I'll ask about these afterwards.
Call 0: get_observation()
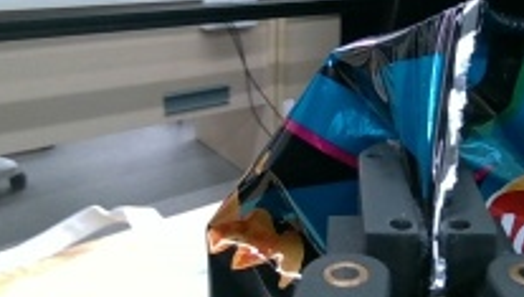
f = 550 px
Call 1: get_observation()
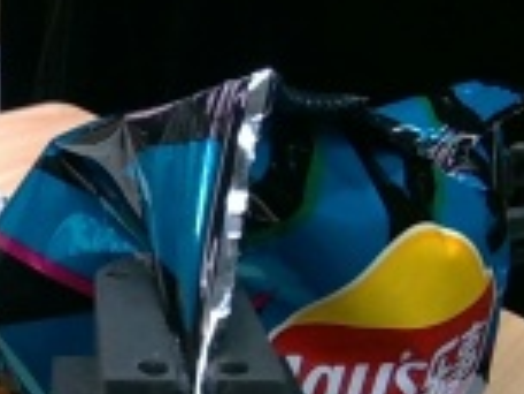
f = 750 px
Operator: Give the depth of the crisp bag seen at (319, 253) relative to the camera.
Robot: 5.1 inches
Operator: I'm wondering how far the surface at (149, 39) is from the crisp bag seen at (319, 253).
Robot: 65.4 inches
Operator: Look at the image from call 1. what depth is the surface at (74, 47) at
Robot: 62.2 inches
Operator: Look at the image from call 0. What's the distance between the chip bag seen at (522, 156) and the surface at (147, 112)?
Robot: 61.7 inches
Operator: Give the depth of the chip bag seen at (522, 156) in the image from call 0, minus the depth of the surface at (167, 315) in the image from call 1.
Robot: 1.0 inches
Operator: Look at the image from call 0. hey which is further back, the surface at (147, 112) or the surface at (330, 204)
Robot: the surface at (147, 112)
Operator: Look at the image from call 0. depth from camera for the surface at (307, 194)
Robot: 5.3 inches
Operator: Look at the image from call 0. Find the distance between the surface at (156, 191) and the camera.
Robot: 77.0 inches
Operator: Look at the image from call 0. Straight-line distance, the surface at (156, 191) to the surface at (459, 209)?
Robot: 75.4 inches
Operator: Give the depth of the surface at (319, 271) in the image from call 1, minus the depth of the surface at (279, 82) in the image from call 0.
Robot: -67.0 inches
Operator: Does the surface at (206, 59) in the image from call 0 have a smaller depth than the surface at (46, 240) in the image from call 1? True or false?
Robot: false
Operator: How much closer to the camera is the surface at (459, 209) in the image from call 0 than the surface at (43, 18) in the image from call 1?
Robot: 56.8 inches
